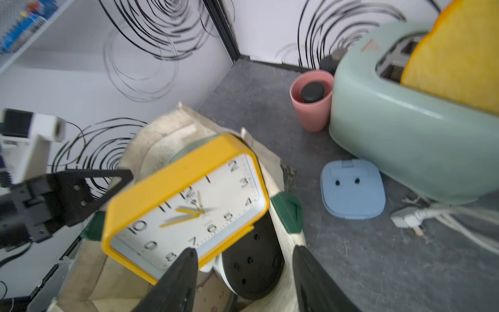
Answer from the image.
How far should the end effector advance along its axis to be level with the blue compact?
0.174 m.
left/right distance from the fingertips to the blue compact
0.178 m to the right.
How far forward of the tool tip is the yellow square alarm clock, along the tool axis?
0.060 m.
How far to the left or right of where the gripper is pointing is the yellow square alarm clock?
0.054 m to the left.
